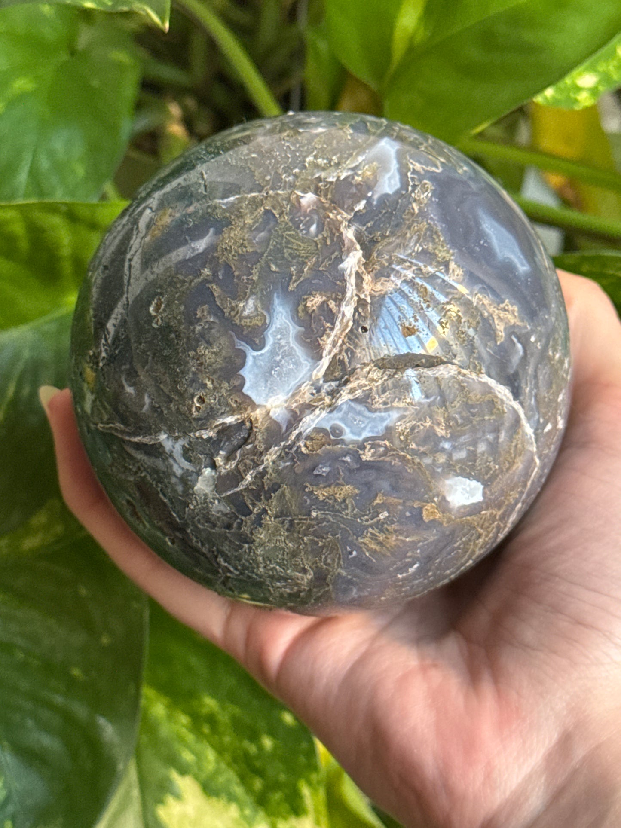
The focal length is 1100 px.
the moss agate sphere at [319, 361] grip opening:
4 inches
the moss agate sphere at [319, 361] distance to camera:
7 inches
